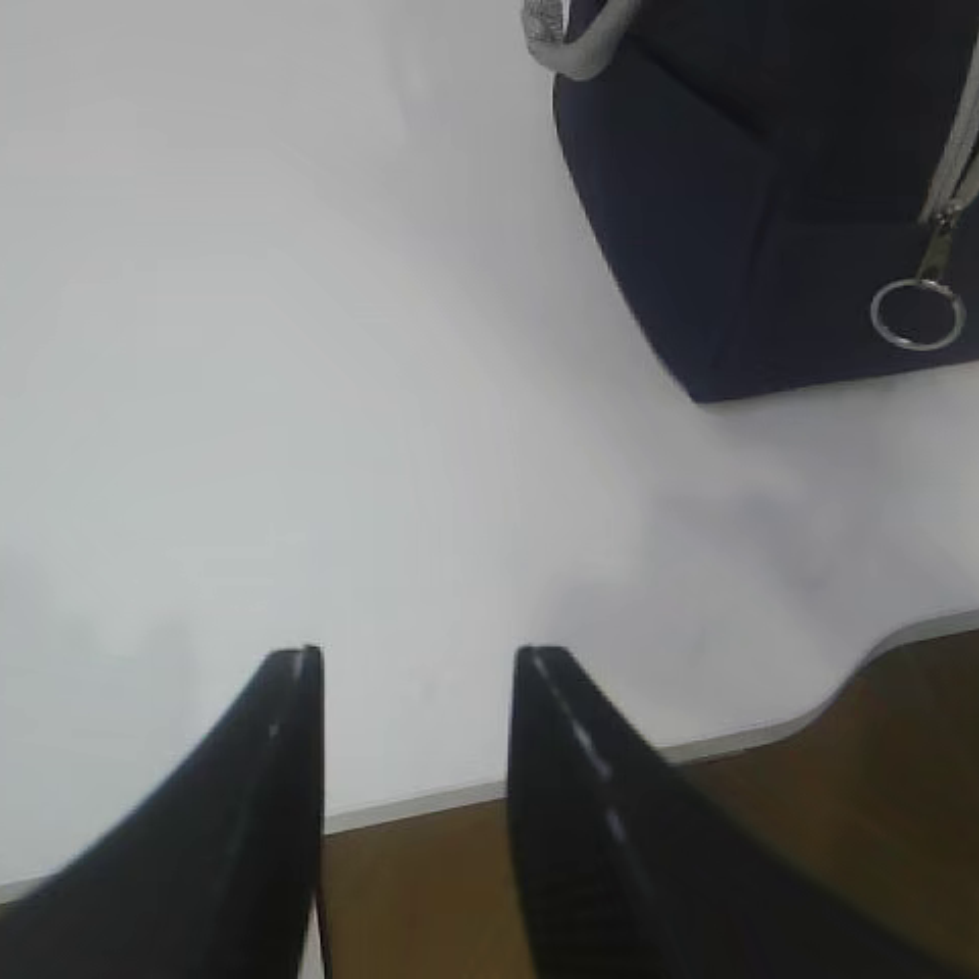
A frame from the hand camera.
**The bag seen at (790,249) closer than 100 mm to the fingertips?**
no

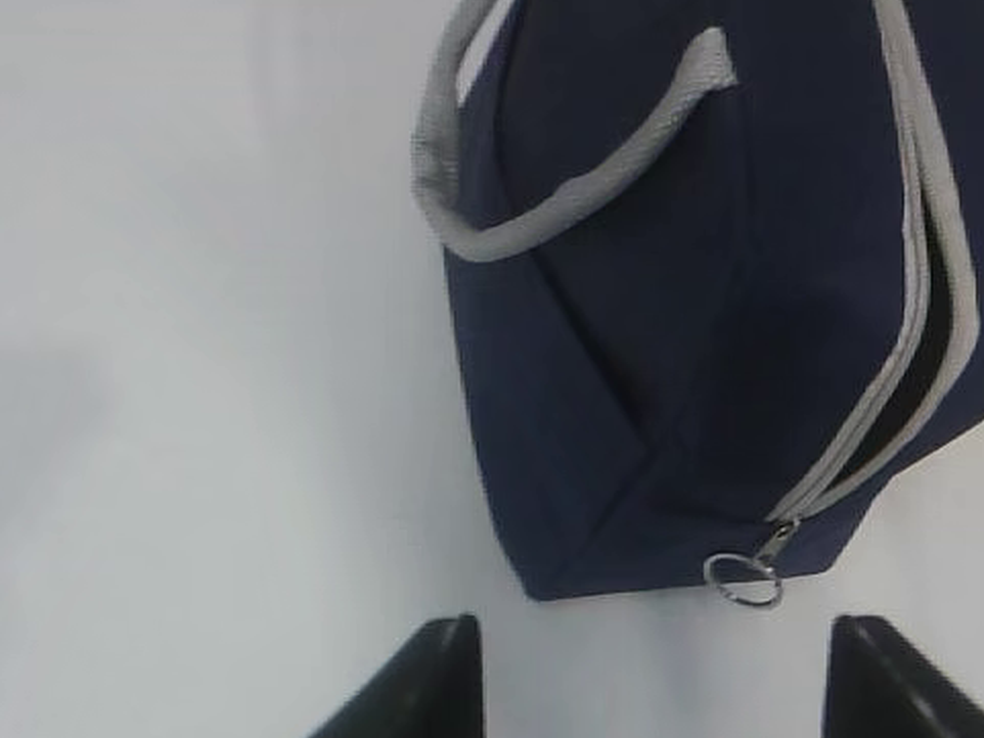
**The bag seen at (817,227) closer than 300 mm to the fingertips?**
yes

